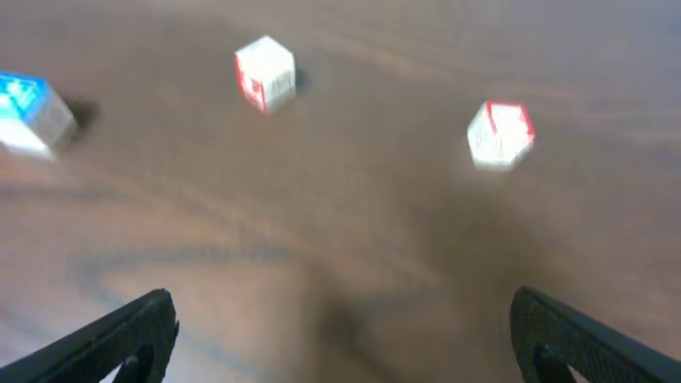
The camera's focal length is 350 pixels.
**Question:** Tell me how the hand must move, in its own frame, to be at the block seen at (x=36, y=117). Round it.
**Answer:** 7 inches left / 1 inch up / 5 inches forward

**Question:** To aim at the cube seen at (x=266, y=65), where should the TCP go, across and up or down? Round it.
**Answer:** 2 inches left / 2 inches up

**Question:** distance from camera to the cube seen at (x=266, y=65)? Round it.
**Answer:** 9 inches

